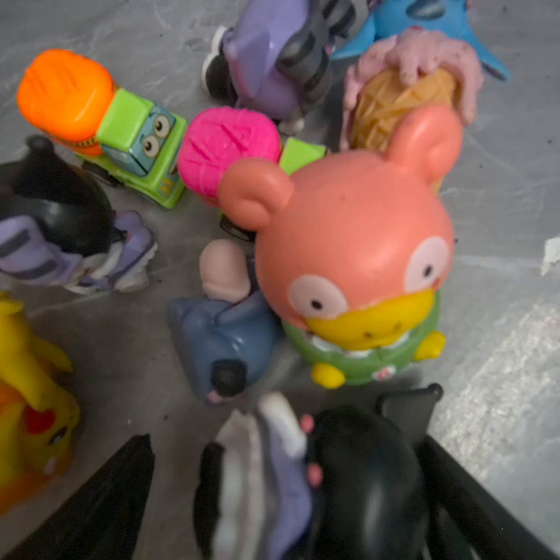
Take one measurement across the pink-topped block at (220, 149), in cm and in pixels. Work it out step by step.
True size ≈ 2.9 cm
Edge pixels: (180, 176), (268, 118)
Size in pixels = sqrt((268 - 180)^2 + (176 - 118)^2) = 105 px
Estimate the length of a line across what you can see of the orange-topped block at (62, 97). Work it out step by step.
True size ≈ 2.9 cm
Edge pixels: (21, 82), (105, 113)
Size in pixels = sqrt((105 - 21)^2 + (113 - 82)^2) = 90 px
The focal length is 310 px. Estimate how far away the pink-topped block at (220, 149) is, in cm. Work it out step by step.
Distance from the camera = focal length * true size / size in pixels = 310 * 2.9 / 105 = 8.6 cm
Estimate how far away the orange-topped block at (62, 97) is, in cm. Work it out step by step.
Distance from the camera = focal length * true size / size in pixels = 310 * 2.9 / 90 = 10.0 cm
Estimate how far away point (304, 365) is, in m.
0.107
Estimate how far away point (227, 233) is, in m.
0.119
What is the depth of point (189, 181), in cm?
9.1
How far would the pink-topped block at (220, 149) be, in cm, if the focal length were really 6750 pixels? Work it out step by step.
Distance from the camera = focal length * true size / size in pixels = 6750 * 2.9 / 105 = 186.4 cm
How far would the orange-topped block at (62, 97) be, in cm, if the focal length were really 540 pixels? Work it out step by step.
Distance from the camera = focal length * true size / size in pixels = 540 * 2.9 / 90 = 17.4 cm
